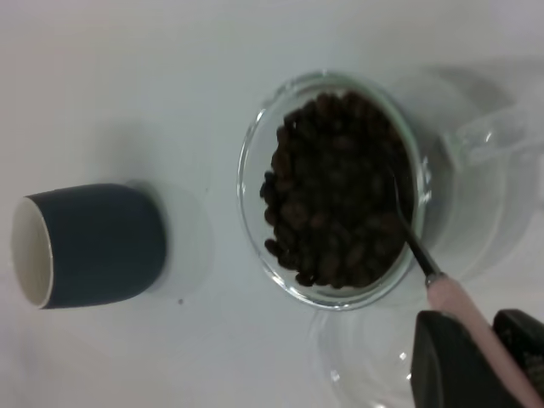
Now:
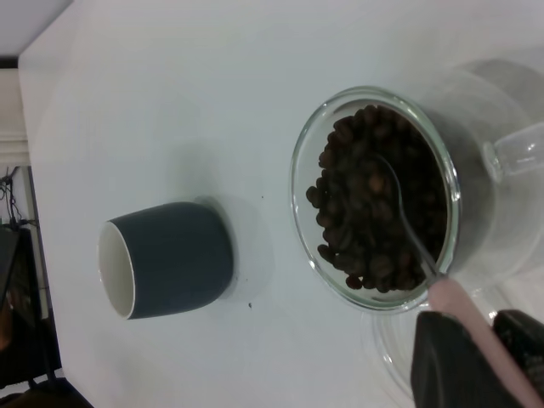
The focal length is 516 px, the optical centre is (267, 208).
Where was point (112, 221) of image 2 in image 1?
[30, 197]
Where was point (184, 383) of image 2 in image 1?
[97, 380]
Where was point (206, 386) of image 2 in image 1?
[122, 384]
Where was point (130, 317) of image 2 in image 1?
[44, 307]
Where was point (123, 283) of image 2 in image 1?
[38, 268]
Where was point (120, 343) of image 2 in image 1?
[26, 332]
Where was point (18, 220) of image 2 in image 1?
out of view
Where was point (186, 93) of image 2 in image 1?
[128, 65]
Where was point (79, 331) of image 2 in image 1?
out of view
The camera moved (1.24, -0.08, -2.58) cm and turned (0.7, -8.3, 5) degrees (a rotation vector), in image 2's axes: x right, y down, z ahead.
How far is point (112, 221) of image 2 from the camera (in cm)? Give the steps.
Match in image 1: (30, 197)
Lens distortion: small
With the camera's turn undone = (30, 197) rotated by (-0.7, 8.3, -5) degrees = (116, 220)
Disparity in x = 116 - 112 = 4 px, too small to triangulate
Depth ≈ 40.1 cm
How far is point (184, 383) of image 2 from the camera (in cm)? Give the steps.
Match in image 1: (97, 380)
Lens distortion: small
With the camera's turn undone = (97, 380) rotated by (-0.7, 8.3, -5) degrees = (191, 392)
Disparity in y = 392 - 383 = 9 px, too small to triangulate
Depth ≈ 54.7 cm
